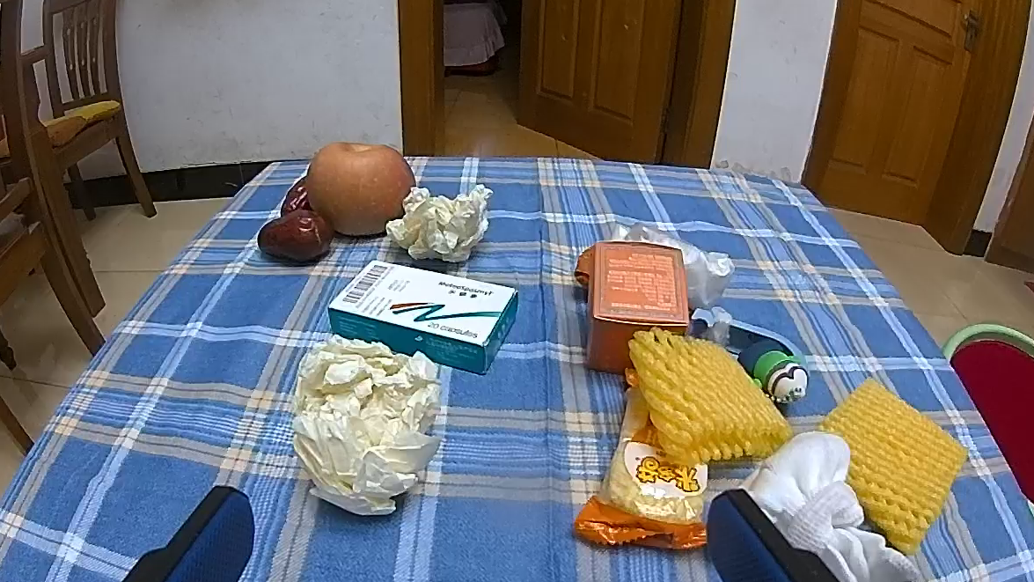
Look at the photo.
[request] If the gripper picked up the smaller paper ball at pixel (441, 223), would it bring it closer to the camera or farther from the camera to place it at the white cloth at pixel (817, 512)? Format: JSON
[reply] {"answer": "closer"}
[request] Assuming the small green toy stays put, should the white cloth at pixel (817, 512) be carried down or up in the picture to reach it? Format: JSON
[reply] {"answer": "up"}
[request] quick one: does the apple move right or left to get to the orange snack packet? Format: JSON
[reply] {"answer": "right"}
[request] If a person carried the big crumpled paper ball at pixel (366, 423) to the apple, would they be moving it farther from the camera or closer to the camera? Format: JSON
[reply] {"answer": "farther"}
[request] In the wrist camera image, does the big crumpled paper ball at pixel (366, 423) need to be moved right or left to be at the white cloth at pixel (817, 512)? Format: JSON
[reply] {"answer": "right"}
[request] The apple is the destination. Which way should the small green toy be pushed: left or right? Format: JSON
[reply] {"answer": "left"}
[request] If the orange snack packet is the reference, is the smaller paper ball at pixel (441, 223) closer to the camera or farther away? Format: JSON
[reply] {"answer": "farther"}
